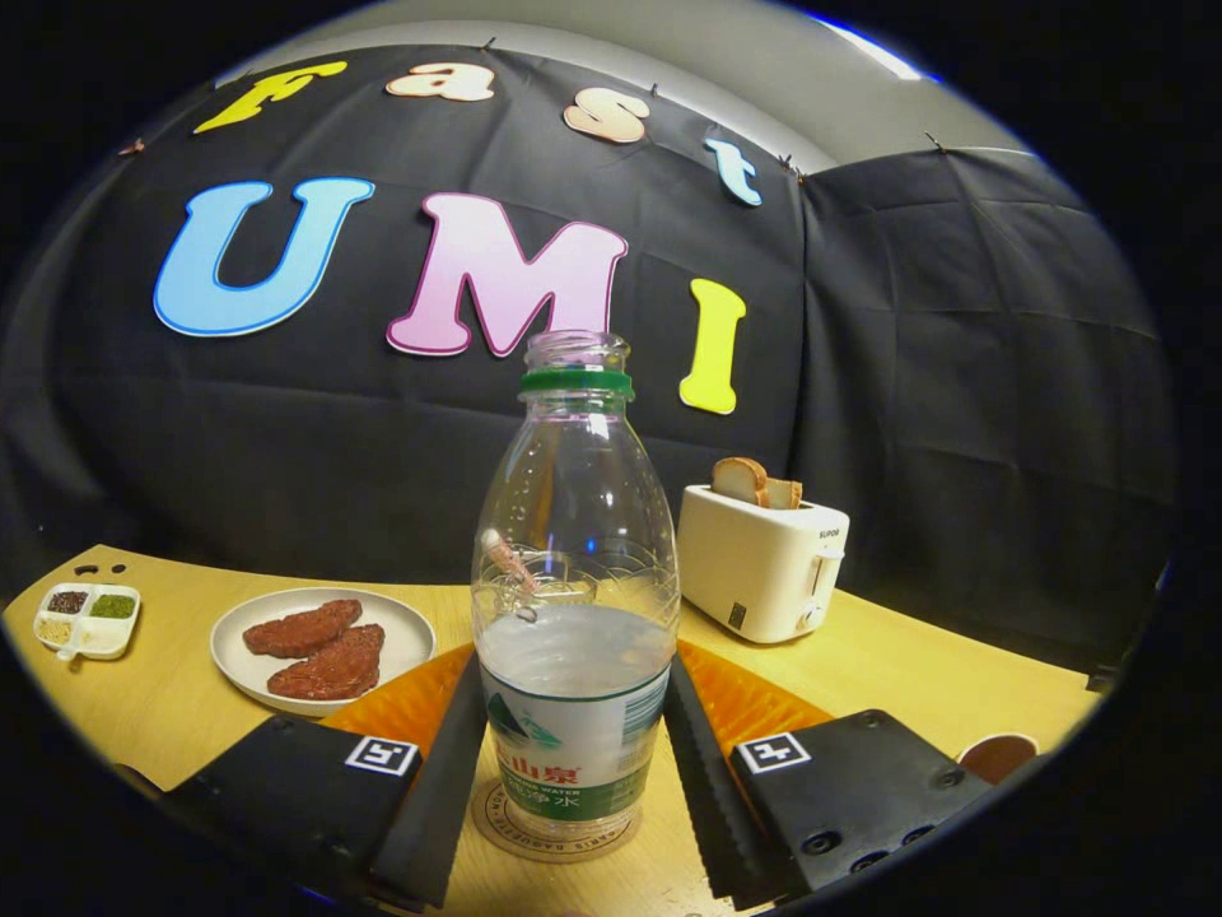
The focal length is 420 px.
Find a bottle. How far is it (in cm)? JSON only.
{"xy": [574, 583], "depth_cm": 9.9}
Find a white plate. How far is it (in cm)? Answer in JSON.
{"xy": [410, 634], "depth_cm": 32.5}
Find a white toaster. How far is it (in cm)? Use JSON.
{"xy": [760, 555], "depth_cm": 38.7}
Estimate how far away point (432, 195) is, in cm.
44.6
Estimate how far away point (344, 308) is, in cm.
42.4
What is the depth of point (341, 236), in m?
0.397
